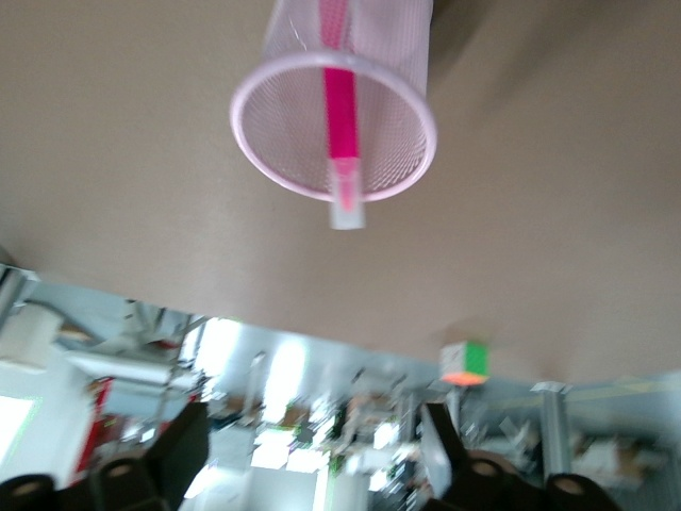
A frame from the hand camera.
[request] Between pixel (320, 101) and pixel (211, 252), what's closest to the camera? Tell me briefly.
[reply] Out of pixel (320, 101) and pixel (211, 252), closest to the camera is pixel (320, 101).
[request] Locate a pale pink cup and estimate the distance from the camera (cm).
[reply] (404, 160), 18.0 centimetres
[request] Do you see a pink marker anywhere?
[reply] yes
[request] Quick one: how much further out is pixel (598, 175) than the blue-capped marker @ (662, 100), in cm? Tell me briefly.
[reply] I can't answer that: there isn't a blue-capped marker in the photo.
